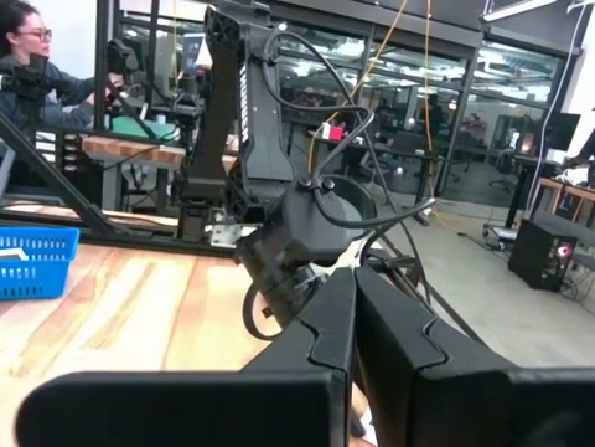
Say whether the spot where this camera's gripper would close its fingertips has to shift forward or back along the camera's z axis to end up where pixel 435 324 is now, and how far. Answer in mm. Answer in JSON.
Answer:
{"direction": "back", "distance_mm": 38}

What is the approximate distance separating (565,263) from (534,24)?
9.870 feet

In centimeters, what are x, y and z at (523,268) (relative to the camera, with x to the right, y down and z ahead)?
(196.2, 39.2, 335.1)

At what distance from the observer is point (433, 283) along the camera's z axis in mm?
3015

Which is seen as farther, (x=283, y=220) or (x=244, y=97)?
(x=244, y=97)

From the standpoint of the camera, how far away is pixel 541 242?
321.9 cm

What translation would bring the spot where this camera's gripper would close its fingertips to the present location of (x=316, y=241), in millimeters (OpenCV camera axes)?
(-2, -3, 223)

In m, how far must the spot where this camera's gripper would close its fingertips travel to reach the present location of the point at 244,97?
0.371

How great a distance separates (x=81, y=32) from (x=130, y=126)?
71.0 centimetres

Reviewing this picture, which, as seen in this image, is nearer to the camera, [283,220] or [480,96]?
[283,220]

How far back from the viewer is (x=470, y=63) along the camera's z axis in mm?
4641

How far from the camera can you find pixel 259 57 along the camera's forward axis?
449 mm

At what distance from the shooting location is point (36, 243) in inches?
22.78

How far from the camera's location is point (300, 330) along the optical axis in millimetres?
70

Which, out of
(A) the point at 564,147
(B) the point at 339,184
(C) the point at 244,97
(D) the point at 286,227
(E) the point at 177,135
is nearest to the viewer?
(D) the point at 286,227

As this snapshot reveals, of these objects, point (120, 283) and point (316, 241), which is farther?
point (120, 283)

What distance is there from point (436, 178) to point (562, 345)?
2.934 meters

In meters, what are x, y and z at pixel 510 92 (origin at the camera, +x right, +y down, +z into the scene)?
(2.570, -1.582, 4.661)

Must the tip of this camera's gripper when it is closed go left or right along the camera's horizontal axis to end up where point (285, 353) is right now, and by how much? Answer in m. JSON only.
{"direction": "left", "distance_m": 0.020}

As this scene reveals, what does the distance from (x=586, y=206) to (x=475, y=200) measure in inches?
67.40

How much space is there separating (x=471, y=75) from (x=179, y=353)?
5.145 metres

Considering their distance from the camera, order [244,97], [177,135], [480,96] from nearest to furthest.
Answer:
[244,97] → [177,135] → [480,96]

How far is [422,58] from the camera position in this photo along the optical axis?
4661 mm

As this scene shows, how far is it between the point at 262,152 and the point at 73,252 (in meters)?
0.294

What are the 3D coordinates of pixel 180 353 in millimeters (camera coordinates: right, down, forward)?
(-130, 144, 459)

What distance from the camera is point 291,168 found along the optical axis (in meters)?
0.439

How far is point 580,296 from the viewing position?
3205 millimetres
